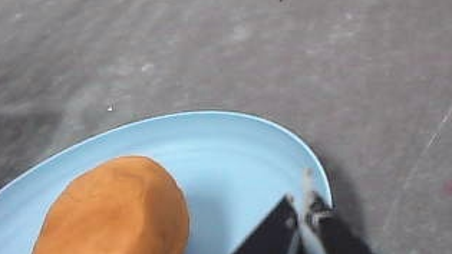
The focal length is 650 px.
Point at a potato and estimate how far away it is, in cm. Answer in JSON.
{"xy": [108, 243], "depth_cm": 24.9}
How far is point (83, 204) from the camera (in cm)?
26.6
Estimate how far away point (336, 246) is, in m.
0.104
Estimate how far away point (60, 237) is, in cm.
25.3
